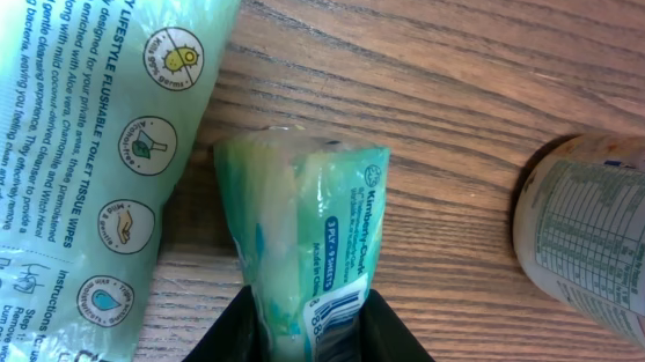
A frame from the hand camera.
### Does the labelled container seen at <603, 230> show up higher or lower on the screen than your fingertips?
higher

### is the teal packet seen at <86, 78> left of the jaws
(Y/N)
Y

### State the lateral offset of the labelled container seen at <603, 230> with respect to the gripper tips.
8.2 centimetres right

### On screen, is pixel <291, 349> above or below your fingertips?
below

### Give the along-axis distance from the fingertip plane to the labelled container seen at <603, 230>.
1.9 centimetres

